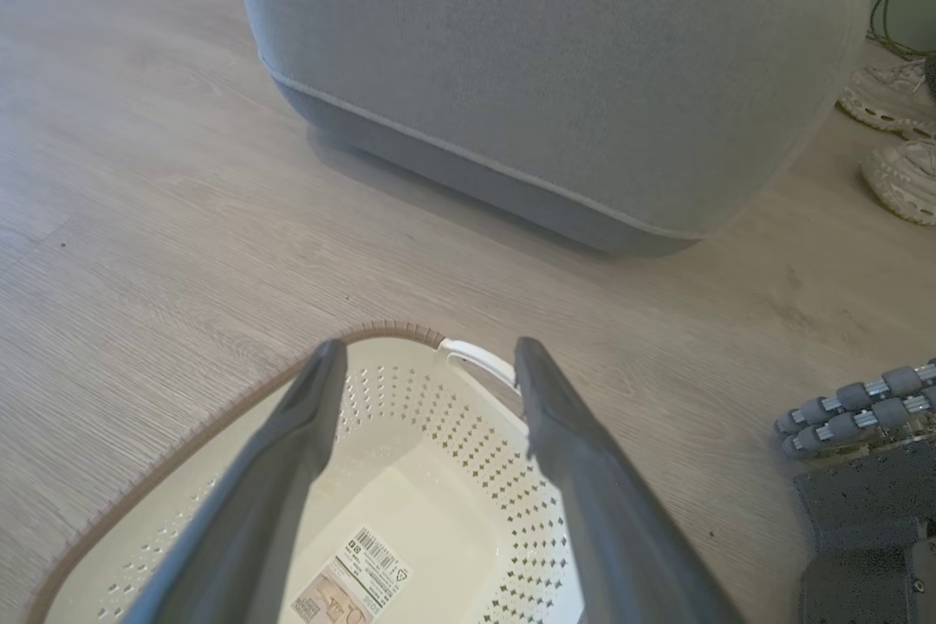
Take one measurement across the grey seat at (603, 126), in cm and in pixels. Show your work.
Real size ~ 52.3 cm
Edges: (319, 126), (815, 126)
Size in pixels = 815 - 319 = 496 px
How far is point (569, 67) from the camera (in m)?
0.355
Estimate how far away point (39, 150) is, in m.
0.561
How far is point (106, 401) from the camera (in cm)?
40.5
